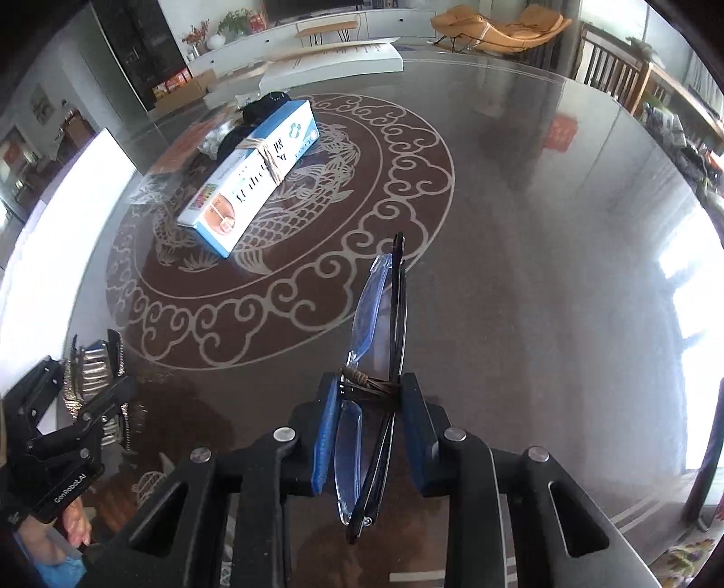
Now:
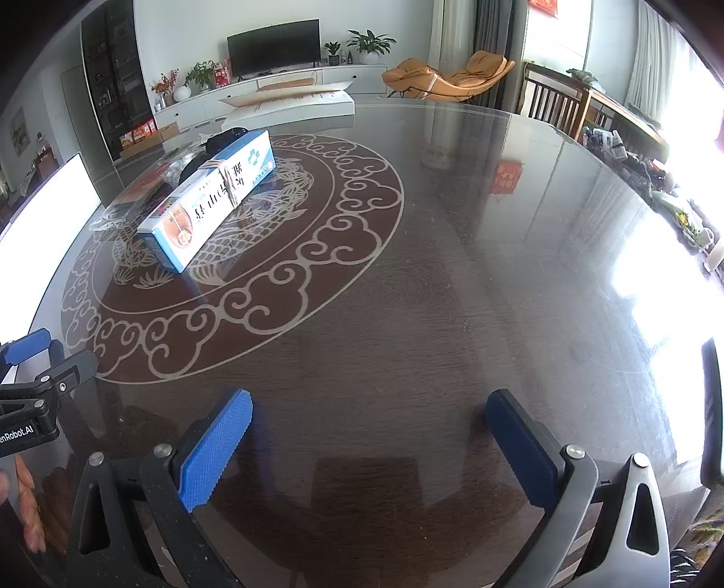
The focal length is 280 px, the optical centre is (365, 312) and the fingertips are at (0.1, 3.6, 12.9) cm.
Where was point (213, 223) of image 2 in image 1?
[256, 204]
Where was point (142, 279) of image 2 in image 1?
[186, 261]
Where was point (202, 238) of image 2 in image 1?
[246, 220]
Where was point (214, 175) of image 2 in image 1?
[254, 157]
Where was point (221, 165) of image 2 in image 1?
[260, 145]
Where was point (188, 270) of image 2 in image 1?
[234, 254]
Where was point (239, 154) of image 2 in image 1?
[278, 130]
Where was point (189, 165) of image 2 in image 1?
[226, 138]
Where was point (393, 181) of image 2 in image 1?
[444, 160]
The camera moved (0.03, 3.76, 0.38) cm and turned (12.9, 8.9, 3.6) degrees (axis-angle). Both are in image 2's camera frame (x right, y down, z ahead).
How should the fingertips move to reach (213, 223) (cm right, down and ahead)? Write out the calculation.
Same point in image 1: (256, 204)
Lens distortion: significant, but it mostly cancels in the depth
With the camera's turn undone = (256, 204) rotated by (-12.9, -8.9, -3.6) degrees = (205, 275)
Disparity in y = 275 - 223 = 52 px
Pixels from centre = 275 - 312 = -37 px
Depth = (focal length · move down - pixels from centre · move ahead) / disparity = (280 · 3.76 - (-37) · 0.38) / 52 = (1052.8 - (-14.06)) / 52 = 1066.86 / 52 = 20.5 cm
Right of the camera ≈ -13.0 cm
Down from the camera ≈ -7.6 cm
From the fingertips = (right, down, depth) - fingertips = (-13.0, -7.6, 20.5) - (0.1, 3.6, 12.9) = (-13.1, -11.2, 7.6) cm
Would closing now pinch that exact spot? no
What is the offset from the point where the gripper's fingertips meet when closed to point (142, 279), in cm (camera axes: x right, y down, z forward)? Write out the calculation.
Same point in image 1: (186, 261)
Lens distortion: significant, but it mostly cancels in the depth
With the camera's turn undone = (186, 261) rotated by (-12.9, -8.9, -3.6) degrees = (119, 336)
Disparity in y = 336 - 279 = 57 px
Pixels from centre = 336 - 312 = 24 px
Depth = (focal length · move down - pixels from centre · move ahead) / disparity = (280 · 3.76 - 24 · 0.38) / 57 = (1052.8 - 9.12) / 57 = 1043.68 / 57 = 18.3 cm
Right of the camera ≈ -19.2 cm
Down from the camera ≈ -2.8 cm
From the fingertips = (right, down, depth) - fingertips = (-19.2, -2.8, 18.3) - (0.1, 3.6, 12.9) = (-19.3, -6.4, 5.4) cm
Would closing now pinch that exact spot? no
